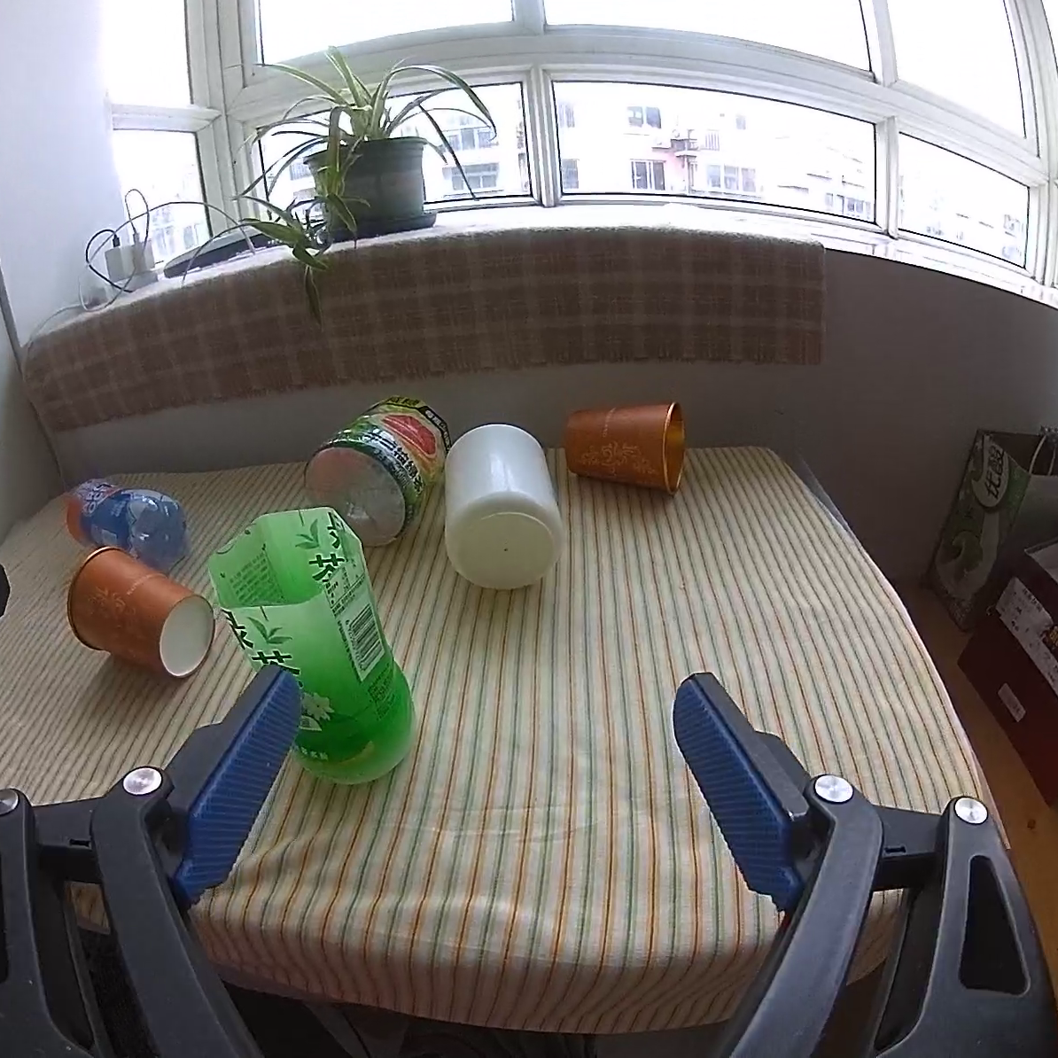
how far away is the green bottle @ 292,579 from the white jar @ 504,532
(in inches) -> 5.0
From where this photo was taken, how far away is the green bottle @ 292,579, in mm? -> 229
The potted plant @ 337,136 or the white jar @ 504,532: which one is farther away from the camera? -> potted plant
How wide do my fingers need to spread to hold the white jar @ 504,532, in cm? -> 6.4
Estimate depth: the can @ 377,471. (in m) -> 0.350
